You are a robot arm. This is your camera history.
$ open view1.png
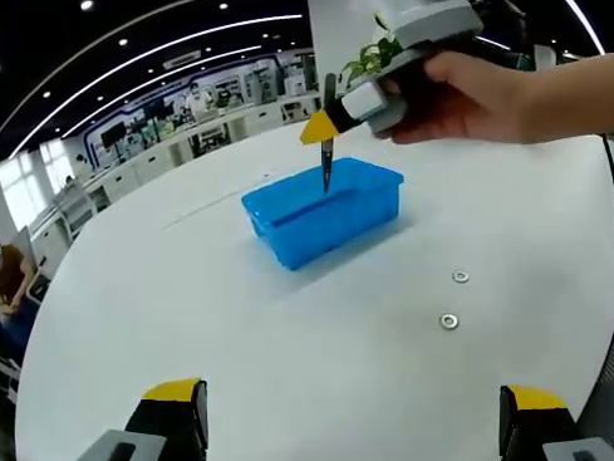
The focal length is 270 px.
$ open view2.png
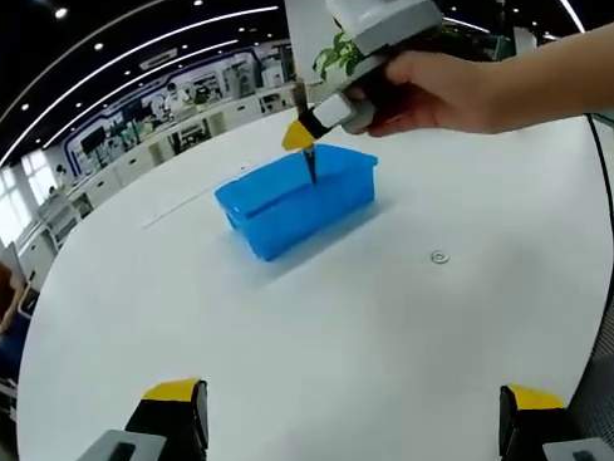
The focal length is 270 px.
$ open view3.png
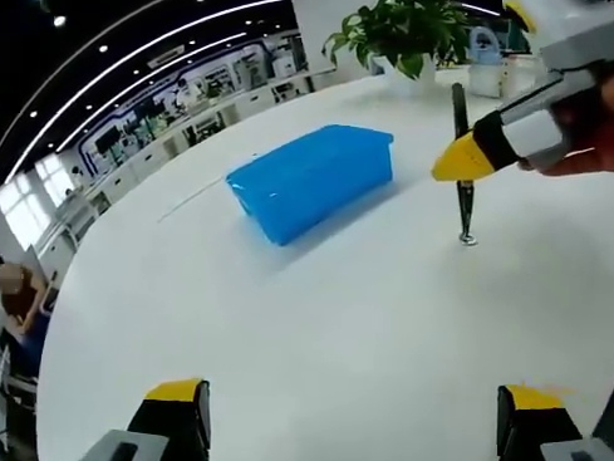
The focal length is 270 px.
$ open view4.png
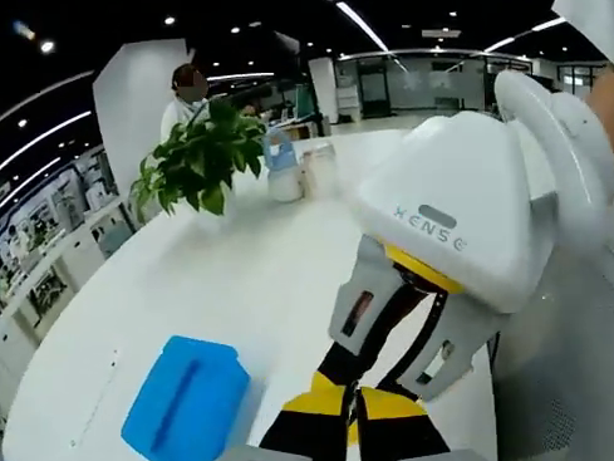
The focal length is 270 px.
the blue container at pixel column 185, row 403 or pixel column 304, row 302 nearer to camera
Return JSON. {"result": "blue container at pixel column 185, row 403"}
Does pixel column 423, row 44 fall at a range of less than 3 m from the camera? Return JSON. {"result": false}
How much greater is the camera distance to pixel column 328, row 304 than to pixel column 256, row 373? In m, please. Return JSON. {"result_m": 0.075}
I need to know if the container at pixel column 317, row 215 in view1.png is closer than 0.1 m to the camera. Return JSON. {"result": false}
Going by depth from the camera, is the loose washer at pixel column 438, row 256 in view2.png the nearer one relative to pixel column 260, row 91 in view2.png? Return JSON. {"result": true}
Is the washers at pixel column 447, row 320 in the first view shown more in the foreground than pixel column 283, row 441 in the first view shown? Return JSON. {"result": false}
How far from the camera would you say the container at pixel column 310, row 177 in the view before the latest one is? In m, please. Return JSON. {"result_m": 0.237}
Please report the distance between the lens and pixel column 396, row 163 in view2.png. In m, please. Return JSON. {"result_m": 0.387}
